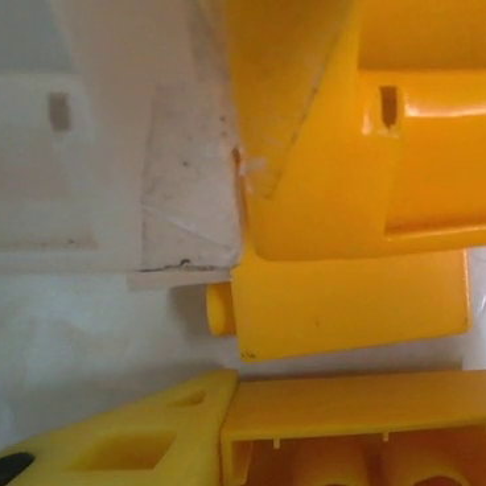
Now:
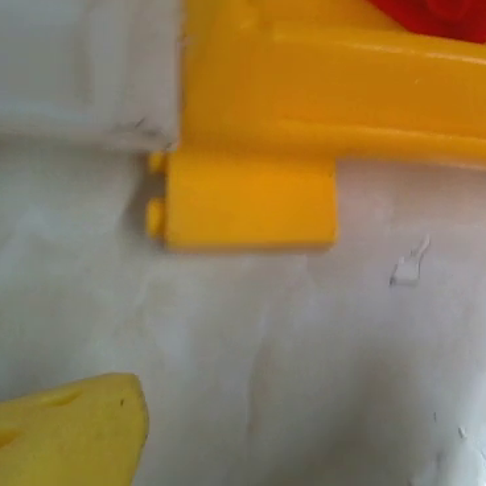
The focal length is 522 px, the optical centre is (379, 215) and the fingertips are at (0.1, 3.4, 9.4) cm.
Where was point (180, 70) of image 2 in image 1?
[240, 193]
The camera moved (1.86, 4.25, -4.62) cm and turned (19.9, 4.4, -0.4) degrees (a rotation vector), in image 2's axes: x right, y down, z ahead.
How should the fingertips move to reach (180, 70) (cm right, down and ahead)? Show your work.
In image 1: (240, 193)
Lens distortion: small
Without the rotation = (240, 193) rotated by (-19.9, -4.4, 0.4) degrees = (187, 380)
Shift in y = 380 - 70 = 310 px
Pixels from centre = 380 - 215 = 165 px
Depth = (focal length × move down - pixels from centre × move ahead) / shift = (522 × 4.25 - 165 × (-4.62)) / 310 = (2218.5 - (-762.3)) / 310 = 2980.8 / 310 = 9.6 cm
Right of the camera = (x - centre x) × depth / focal length = (180 - 379) × 9.6 / 522 = -3.7 cm
Down from the camera = (y - centre y) × depth / focal length = (70 - 215) × 9.6 / 522 = -2.7 cm
Offset = (right, down, depth) - fingertips = (-3.7, -2.7, 9.6) - (0.1, 3.4, 9.4) = (-3.8, -6.1, 0.2) cm
Between the fingers? no
